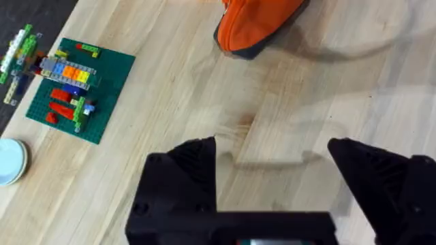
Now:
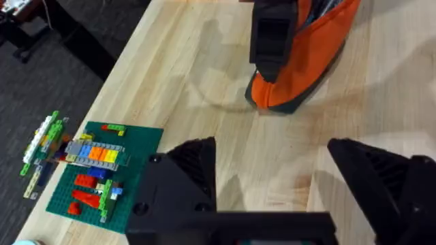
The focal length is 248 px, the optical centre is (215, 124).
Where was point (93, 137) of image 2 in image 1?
[68, 54]
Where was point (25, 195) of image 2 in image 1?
[5, 101]
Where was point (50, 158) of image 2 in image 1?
[26, 71]
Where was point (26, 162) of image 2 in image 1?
[4, 72]
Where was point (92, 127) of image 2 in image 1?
[67, 45]
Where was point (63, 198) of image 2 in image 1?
[40, 107]
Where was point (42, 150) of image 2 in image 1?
[18, 63]
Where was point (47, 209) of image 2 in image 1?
[26, 116]
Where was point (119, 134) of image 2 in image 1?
[93, 55]
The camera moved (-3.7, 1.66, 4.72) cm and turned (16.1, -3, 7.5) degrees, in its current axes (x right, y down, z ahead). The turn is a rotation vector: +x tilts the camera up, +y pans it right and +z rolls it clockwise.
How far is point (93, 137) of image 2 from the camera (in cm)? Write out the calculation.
Same point in image 1: (68, 54)
Lens distortion: small
Without the rotation = (68, 54) rotated by (-16.1, 3, -7.5) degrees = (86, 144)
Shift in x = 86 - 93 = -7 px, too small to triangulate
Depth by eye: about 43.0 cm
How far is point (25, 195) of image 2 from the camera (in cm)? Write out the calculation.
Same point in image 1: (5, 101)
Lens distortion: small
Without the rotation = (5, 101) rotated by (-16.1, 3, -7.5) degrees = (24, 197)
Shift in y = 197 - 195 = 2 px, too small to triangulate
Depth by eye: about 30.9 cm
